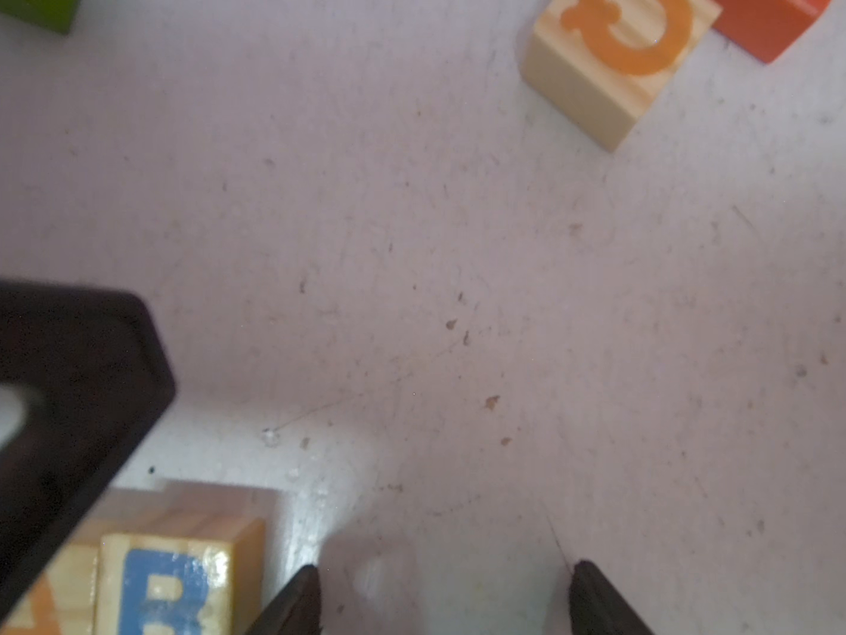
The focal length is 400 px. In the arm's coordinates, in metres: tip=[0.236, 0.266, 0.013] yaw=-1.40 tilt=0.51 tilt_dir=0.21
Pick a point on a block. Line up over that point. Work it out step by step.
Block: at (181, 568)
Going straight down, the gripper lands at: (453, 576)
Error right in the image ≈ -0.060 m
Error up in the image ≈ 0.005 m
Image right, in the arm's axes = (cos(yaw), sin(yaw)) = (cos(-1.40), sin(-1.40)) = (0.170, -0.985)
Image up, in the arm's axes = (-sin(yaw), cos(yaw)) = (0.985, 0.170)
Move = error right × image right + error up × image up = -0.060 × (0.170, -0.985) + 0.005 × (0.985, 0.170) = (-0.005, 0.060) m
Goal = tip + move = (0.236, 0.266) + (-0.005, 0.060) = (0.231, 0.326) m
Distance to move = √((-0.005)² + 0.060²) = 0.060 m
Already lined up (within 0.02 m)? 0.060 ≥ 0.02, so no
